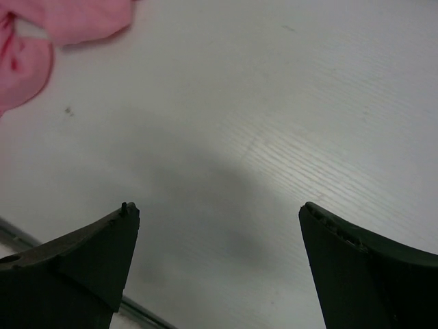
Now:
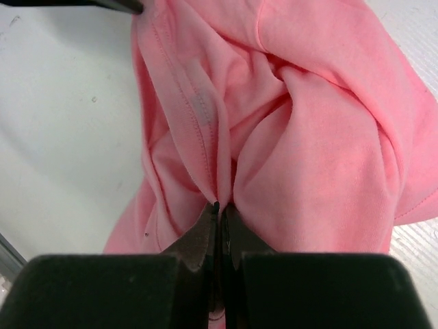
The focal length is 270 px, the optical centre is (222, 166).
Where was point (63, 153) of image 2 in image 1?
out of view
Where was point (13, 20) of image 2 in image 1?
out of view
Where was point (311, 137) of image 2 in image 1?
out of view
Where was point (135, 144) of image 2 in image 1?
out of view
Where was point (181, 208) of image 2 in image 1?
out of view
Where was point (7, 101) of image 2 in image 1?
out of view
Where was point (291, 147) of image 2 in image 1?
out of view
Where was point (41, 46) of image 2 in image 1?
out of view
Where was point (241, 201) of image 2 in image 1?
out of view
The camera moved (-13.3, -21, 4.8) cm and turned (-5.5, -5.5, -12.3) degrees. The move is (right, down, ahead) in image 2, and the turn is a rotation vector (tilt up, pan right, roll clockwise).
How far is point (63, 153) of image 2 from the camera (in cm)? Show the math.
In image 1: out of view, so can't triangulate
Depth by eye: about 21.2 cm
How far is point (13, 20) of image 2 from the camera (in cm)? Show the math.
In image 1: out of view, so can't triangulate
Depth by eye: about 21.2 cm
